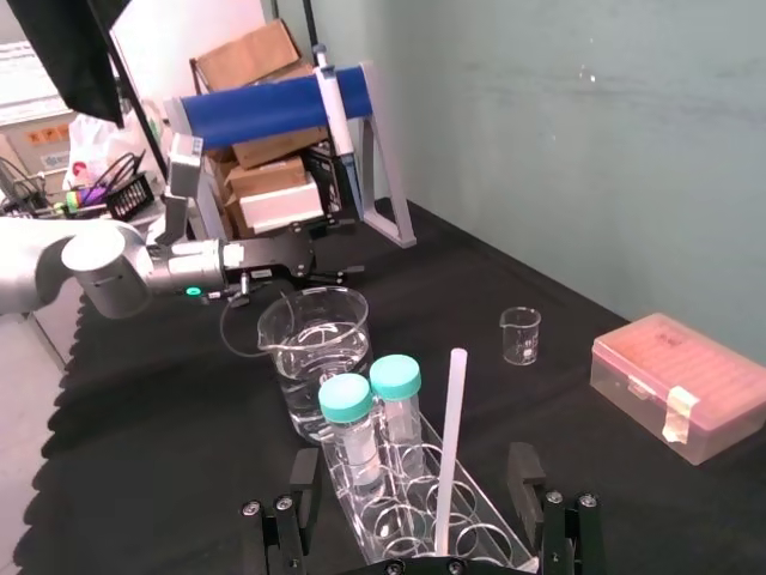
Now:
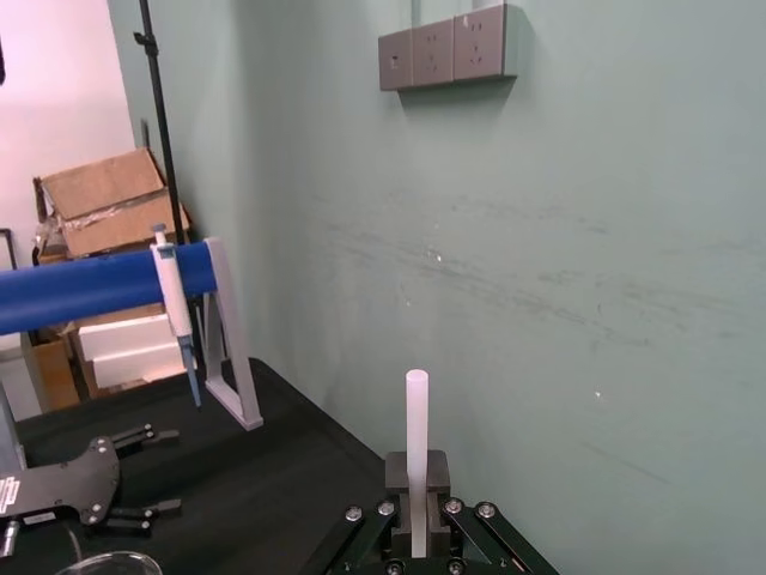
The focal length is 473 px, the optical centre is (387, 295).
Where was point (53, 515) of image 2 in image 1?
[270, 272]
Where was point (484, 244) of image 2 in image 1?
[648, 49]
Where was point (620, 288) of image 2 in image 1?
out of view
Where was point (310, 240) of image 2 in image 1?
[447, 87]
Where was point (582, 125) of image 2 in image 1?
out of view
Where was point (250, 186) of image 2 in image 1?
[383, 41]
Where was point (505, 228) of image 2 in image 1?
[677, 22]
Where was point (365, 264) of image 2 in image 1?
[507, 101]
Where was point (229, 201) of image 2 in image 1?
hidden
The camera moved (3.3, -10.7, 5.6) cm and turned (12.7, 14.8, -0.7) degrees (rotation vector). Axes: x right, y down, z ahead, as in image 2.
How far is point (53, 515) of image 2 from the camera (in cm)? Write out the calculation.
Match in image 1: (270, 272)
Lens distortion: small
Without the rotation = (270, 272) rotated by (-12.7, -14.8, 0.7) degrees = (124, 379)
Parallax in y = 379 - 515 = -136 px
Pixels from centre = 379 - 295 = 84 px
Depth = (focal length × move down - pixels from centre × move ahead) / parallax = (473 × (-10.7) - 84 × 5.6) / (-136) = (-5061.1 - 470.4) / (-136) = -5531.5 / (-136) = 40.7 cm
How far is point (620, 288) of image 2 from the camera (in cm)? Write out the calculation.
Match in image 1: out of view, so can't triangulate
Depth ≈ 61.2 cm
